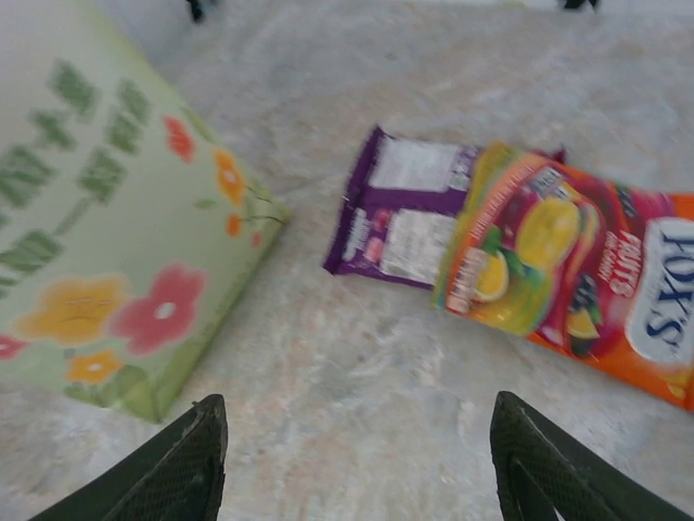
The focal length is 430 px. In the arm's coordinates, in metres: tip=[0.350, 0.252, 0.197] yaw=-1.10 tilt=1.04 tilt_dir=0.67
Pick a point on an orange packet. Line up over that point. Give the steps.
Orange packet: at (587, 282)
Going straight down, the gripper lands at: (461, 479)
Gap right in the picture ~ 0.088 m
Gap up in the picture ~ 0.096 m
Picture right, in the arm's axes = (cos(yaw), sin(yaw)) = (cos(-1.10), sin(-1.10)) = (0.454, -0.891)
Picture up, in the arm's axes = (-sin(yaw), cos(yaw)) = (0.891, 0.454)
Move = gap right * picture right + gap up * picture up = 0.088 * (0.454, -0.891) + 0.096 * (0.891, 0.454) = (0.125, -0.035) m
Goal = tip + move = (0.350, 0.252) + (0.125, -0.035) = (0.475, 0.217) m
Distance to move = sqrt(0.125**2 + (-0.035)**2) = 0.130 m
Lined up to begin with (within 0.02 m)? 0.130 >= 0.02, so no
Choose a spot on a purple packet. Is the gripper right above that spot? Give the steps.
Purple packet: at (401, 223)
Going straight down, the gripper lands at: (461, 479)
Gap right in the picture ~ -0.017 m
Gap up in the picture ~ 0.165 m
Picture right, in the arm's axes = (cos(yaw), sin(yaw)) = (cos(-1.10), sin(-1.10)) = (0.454, -0.891)
Picture up, in the arm's axes = (-sin(yaw), cos(yaw)) = (0.891, 0.454)
Move = gap right * picture right + gap up * picture up = -0.017 * (0.454, -0.891) + 0.165 * (0.891, 0.454) = (0.139, 0.090) m
Goal = tip + move = (0.350, 0.252) + (0.139, 0.090) = (0.489, 0.342) m
Distance to move = sqrt(0.139**2 + 0.090**2) = 0.166 m
Lined up (within 0.02 m)? 0.166 >= 0.02, so no
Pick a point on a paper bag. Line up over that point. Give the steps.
Paper bag: at (108, 250)
Going straight down, the gripper lands at: (461, 479)
Gap right in the picture ~ -0.143 m
Gap up in the picture ~ 0.095 m
Picture right, in the arm's axes = (cos(yaw), sin(yaw)) = (cos(-1.10), sin(-1.10)) = (0.454, -0.891)
Picture up, in the arm's axes = (-sin(yaw), cos(yaw)) = (0.891, 0.454)
Move = gap right * picture right + gap up * picture up = -0.143 * (0.454, -0.891) + 0.095 * (0.891, 0.454) = (0.020, 0.171) m
Goal = tip + move = (0.350, 0.252) + (0.020, 0.171) = (0.370, 0.423) m
Distance to move = sqrt(0.020**2 + 0.171**2) = 0.172 m
Lined up to begin with (within 0.02 m)? 0.172 >= 0.02, so no
